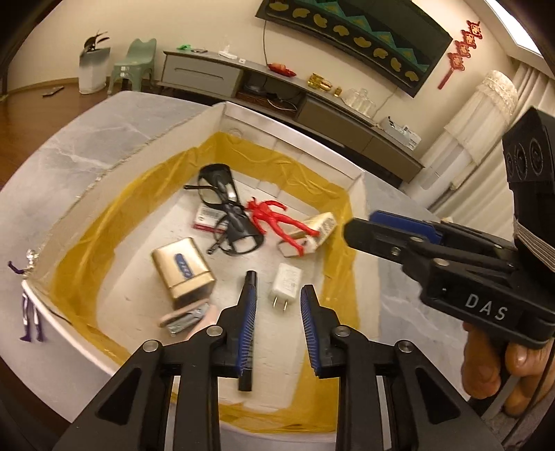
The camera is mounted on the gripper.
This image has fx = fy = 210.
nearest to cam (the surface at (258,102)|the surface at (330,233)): the surface at (330,233)
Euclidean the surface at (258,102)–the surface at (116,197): 150.8 centimeters
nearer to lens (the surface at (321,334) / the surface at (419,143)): the surface at (321,334)
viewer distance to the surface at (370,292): 15.9 centimeters
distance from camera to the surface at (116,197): 13.6 centimeters
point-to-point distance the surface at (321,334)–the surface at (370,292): 9.8 centimeters
